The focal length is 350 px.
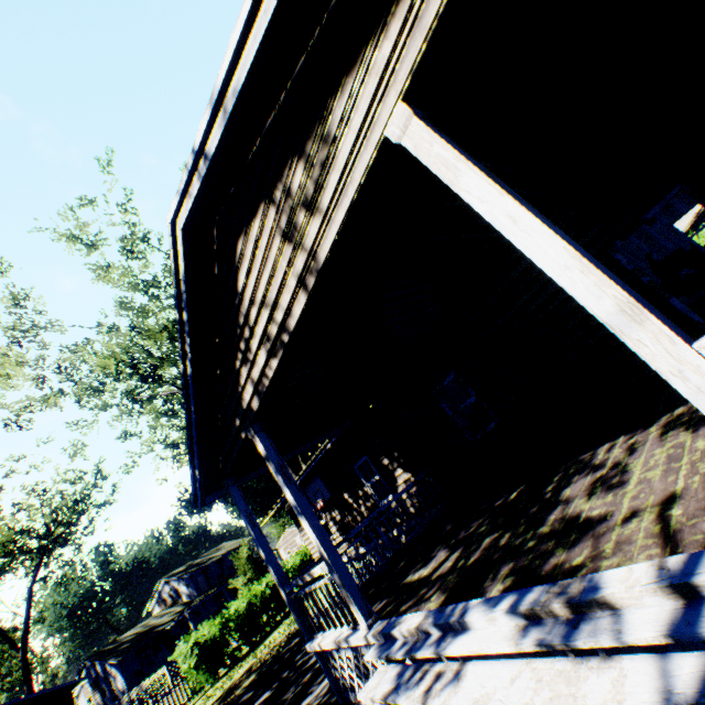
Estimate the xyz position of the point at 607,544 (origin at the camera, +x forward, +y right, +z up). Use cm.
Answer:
(297, 215, -162)

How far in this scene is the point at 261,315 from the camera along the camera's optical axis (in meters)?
4.77

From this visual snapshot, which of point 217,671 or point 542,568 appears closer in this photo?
point 542,568

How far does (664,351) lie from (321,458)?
12174 millimetres

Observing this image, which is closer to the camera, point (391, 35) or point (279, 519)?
point (391, 35)

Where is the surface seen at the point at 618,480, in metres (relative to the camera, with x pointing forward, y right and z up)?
(3.90, 2.94, -1.42)

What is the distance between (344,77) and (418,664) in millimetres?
5744

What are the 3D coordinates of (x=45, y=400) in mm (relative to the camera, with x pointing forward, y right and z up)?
(17766, -15462, -2415)

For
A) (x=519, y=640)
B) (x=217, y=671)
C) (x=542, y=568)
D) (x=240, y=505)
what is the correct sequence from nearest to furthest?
1. (x=519, y=640)
2. (x=542, y=568)
3. (x=240, y=505)
4. (x=217, y=671)

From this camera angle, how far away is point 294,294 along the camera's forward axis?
13.5 feet

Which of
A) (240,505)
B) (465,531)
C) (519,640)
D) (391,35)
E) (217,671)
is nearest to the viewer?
(391,35)

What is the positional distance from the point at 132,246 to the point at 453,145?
754 inches

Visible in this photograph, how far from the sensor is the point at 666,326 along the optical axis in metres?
1.87

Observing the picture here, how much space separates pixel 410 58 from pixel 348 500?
44.3ft

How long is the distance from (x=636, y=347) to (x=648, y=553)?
1.67m

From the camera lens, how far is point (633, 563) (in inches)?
100

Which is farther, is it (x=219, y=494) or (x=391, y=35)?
(x=219, y=494)

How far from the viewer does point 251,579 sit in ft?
84.2

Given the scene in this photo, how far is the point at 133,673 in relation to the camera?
3619 cm

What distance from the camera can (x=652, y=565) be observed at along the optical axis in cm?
226

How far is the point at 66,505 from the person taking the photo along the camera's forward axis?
41.1 meters

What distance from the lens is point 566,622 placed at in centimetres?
249

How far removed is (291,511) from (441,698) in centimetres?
1563
